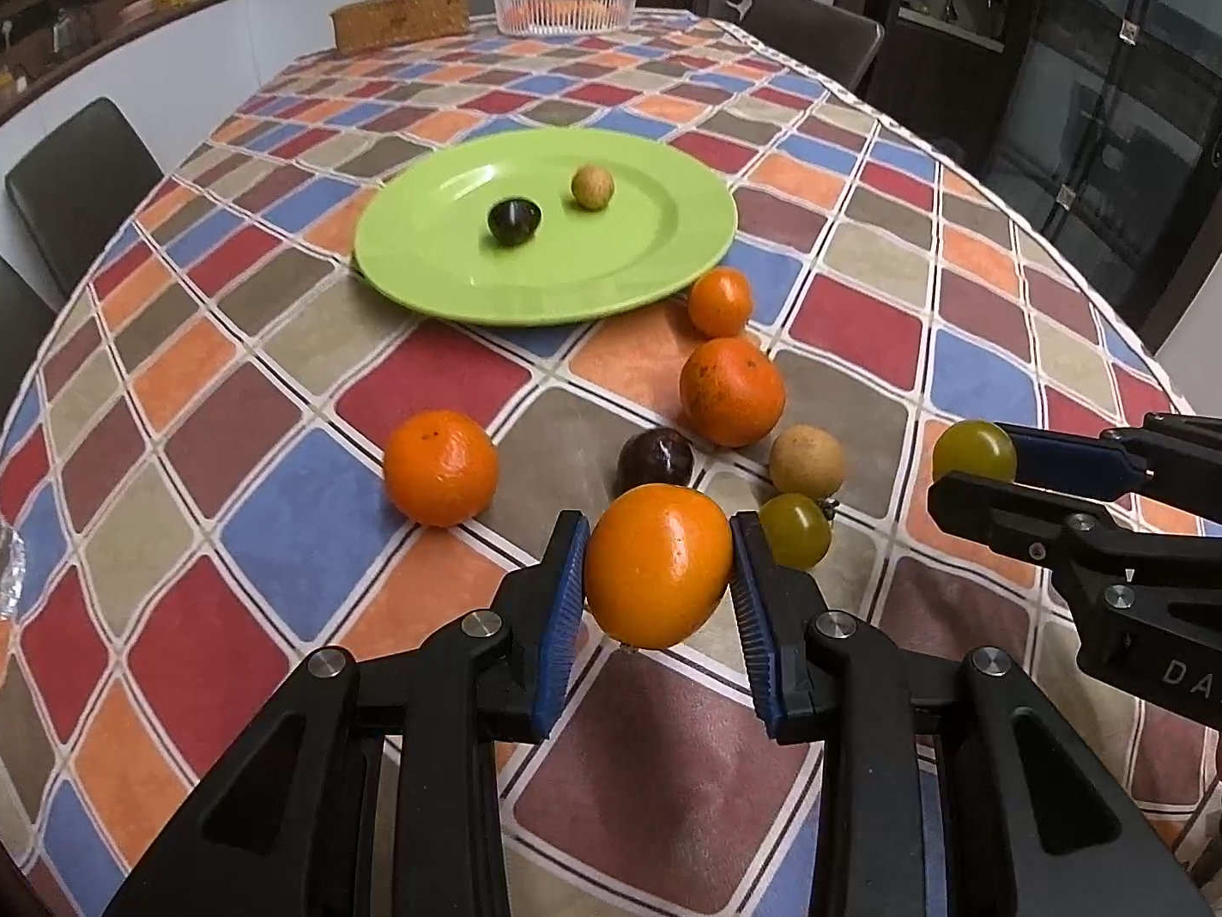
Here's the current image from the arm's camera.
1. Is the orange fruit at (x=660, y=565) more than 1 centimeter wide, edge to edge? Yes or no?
Yes
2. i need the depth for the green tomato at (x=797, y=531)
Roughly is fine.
Around 16 centimeters
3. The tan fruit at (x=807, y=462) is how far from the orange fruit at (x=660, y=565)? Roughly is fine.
Around 9 centimeters
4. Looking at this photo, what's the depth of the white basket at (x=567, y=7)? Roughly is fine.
Around 68 centimeters
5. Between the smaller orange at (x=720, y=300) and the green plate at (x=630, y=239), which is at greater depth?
The green plate
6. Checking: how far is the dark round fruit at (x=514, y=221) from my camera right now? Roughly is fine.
Around 26 centimeters
